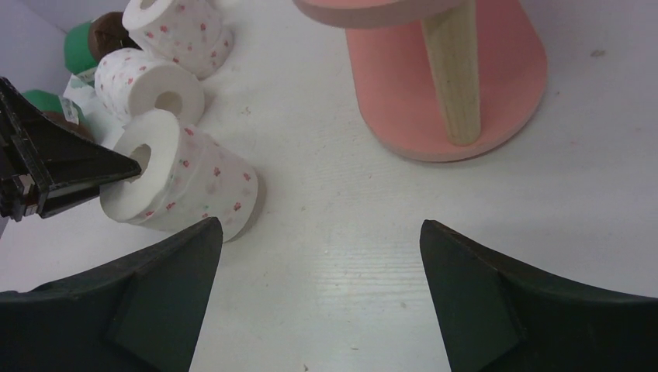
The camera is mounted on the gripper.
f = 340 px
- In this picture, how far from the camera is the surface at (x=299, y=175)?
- 15.4 in
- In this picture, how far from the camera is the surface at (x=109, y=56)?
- 18.6 in
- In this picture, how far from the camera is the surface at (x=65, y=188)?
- 10.6 in
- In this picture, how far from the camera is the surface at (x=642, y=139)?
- 10.6 in
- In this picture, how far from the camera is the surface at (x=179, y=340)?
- 4.2 in
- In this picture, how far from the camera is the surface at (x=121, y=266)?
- 3.6 in
